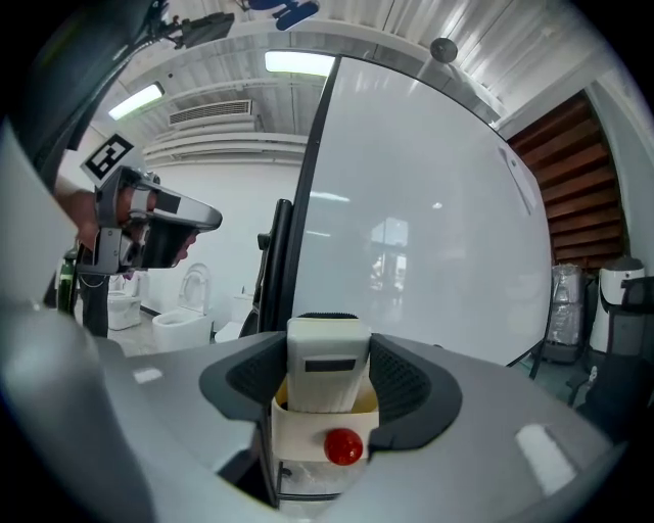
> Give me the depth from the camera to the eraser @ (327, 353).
3.2 in
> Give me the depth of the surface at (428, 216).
9.2 in
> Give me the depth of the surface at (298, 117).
60.8 in
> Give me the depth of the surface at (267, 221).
76.4 in
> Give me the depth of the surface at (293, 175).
80.7 in
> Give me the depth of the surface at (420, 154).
9.6 in
